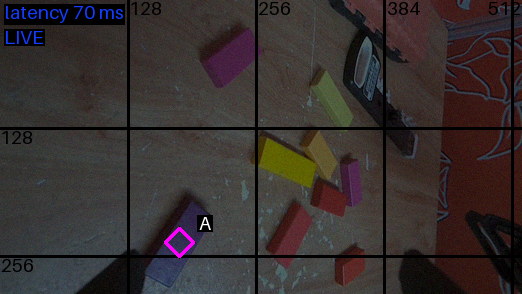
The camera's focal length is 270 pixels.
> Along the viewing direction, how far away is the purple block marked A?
Roughly 216 mm.
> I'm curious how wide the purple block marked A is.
Something like 32 mm.
